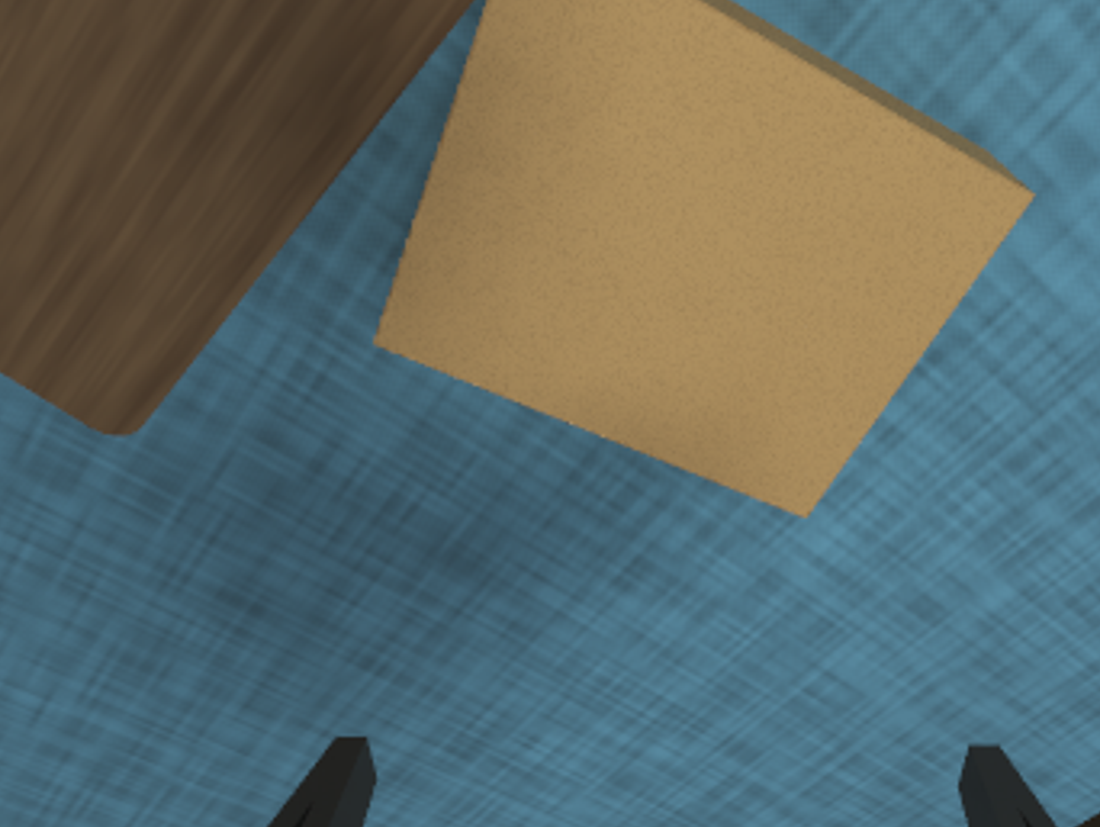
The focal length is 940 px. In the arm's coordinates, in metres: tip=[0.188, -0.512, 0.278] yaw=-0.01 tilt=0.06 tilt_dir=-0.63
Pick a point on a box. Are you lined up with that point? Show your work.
Box: at (683, 220)
Spot straight below the gripper: (646, 233)
Error right in the image ≈ 0.010 m
Error up in the image ≈ 0.003 m
Image right, in the arm's axes = (cos(yaw), sin(yaw)) = (cos(-0.01), sin(-0.01)) = (1.000, -0.010)
Image up, in the arm's axes = (-sin(yaw), cos(yaw)) = (0.010, 1.000)
Move = error right * image right + error up * image up = 0.010 * (1.000, -0.010) + 0.003 * (0.010, 1.000) = (0.010, 0.003) m
Target = tip + move = (0.188, -0.512) + (0.010, 0.003) = (0.198, -0.509) m
Length of the move = sqrt(0.010^2 + 0.003^2) = 0.010 m
Lined up (within 0.02 m)? 0.010 < 0.02, so yes
